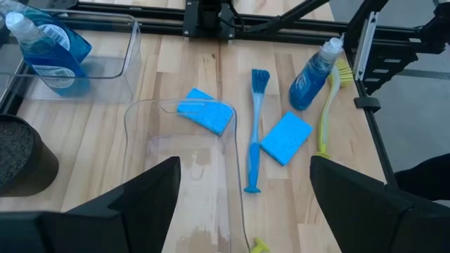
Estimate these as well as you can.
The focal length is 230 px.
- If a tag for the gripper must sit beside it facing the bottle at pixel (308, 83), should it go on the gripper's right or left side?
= right
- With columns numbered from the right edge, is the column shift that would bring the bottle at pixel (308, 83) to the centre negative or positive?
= positive
